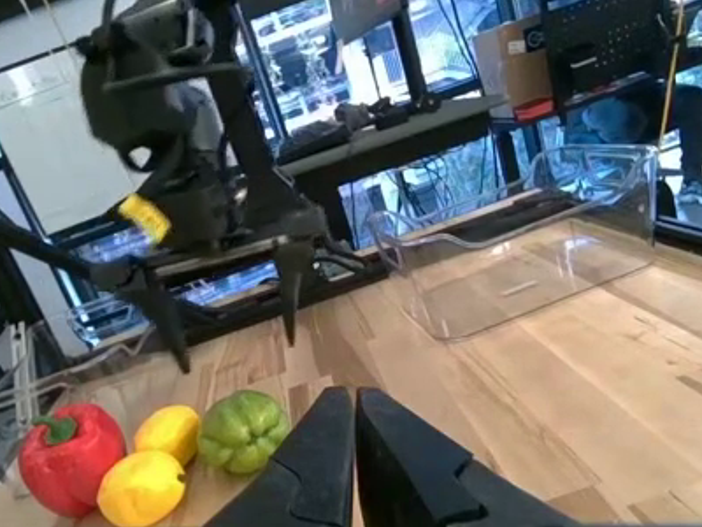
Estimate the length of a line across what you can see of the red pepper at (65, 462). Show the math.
Actual size ≈ 8.4 cm
Opposite edges: (43, 504), (97, 406)
Size in pixels = √((97 − 43)² + (504 − 406)²) = 112 px
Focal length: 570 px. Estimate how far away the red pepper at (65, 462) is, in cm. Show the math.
Depth = focal length × actual size / size in pixels = 570 × 8.4 / 112 = 42.8 cm
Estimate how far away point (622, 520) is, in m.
0.293
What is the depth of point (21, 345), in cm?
72.5
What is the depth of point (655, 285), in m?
0.510
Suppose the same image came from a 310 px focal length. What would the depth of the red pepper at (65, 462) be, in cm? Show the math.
Depth = focal length × actual size / size in pixels = 310 × 8.4 / 112 = 23.2 cm
